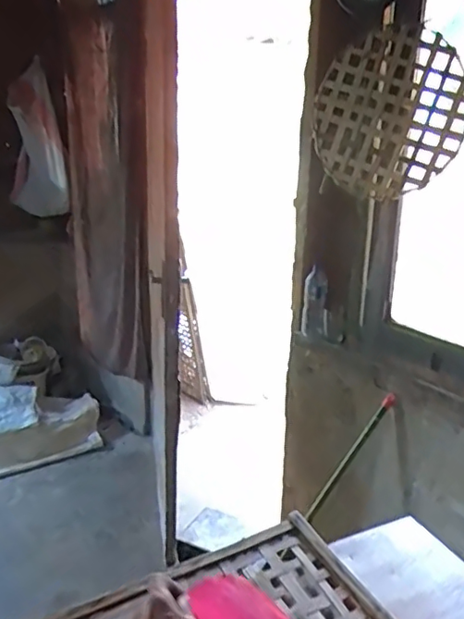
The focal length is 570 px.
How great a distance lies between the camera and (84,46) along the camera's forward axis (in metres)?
1.747

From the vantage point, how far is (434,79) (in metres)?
1.142

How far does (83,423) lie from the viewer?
249.9cm

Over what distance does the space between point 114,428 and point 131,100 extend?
5.347 ft

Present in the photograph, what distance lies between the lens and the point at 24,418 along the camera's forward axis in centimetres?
243.3

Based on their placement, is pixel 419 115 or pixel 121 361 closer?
pixel 419 115

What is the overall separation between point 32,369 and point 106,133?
1198 millimetres

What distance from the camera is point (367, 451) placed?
1470 mm

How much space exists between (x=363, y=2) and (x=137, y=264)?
1.154m

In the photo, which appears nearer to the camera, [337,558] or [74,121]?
[337,558]

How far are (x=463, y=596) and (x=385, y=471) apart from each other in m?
0.584

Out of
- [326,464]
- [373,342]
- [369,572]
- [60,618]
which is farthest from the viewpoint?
[326,464]

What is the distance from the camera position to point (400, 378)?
1402mm

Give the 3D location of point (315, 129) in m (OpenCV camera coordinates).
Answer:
(0.195, -0.420, 1.307)

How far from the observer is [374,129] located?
1259 millimetres

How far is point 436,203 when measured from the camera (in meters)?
1.218

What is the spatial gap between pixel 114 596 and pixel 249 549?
8.87 inches

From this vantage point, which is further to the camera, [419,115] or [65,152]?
[65,152]

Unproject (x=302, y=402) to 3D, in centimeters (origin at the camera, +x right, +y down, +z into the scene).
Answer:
(21.6, 28.1, 175.1)

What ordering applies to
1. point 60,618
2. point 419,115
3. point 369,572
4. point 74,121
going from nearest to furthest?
point 60,618, point 369,572, point 419,115, point 74,121

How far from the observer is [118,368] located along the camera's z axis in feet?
8.652

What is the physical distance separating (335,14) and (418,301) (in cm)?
67.7

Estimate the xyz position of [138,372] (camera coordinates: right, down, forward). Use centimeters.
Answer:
(-41.0, 27.2, 249.2)
